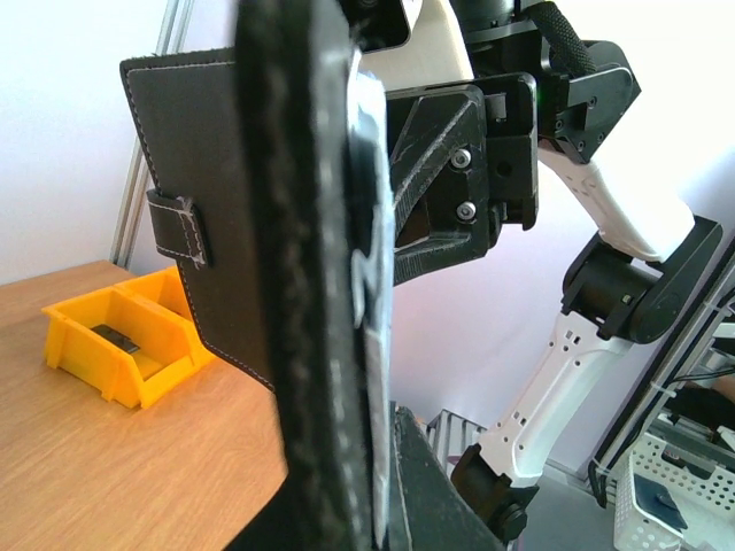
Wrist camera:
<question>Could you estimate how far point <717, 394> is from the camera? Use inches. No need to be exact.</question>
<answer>46 in.</answer>
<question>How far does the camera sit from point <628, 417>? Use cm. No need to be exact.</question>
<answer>76 cm.</answer>
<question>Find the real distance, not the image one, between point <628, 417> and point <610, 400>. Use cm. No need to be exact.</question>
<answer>4 cm.</answer>
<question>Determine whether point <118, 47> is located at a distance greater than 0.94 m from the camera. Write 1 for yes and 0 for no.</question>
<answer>0</answer>
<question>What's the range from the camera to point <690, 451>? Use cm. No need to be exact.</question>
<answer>85 cm.</answer>
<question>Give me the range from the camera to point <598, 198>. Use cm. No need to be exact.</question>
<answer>35 cm.</answer>
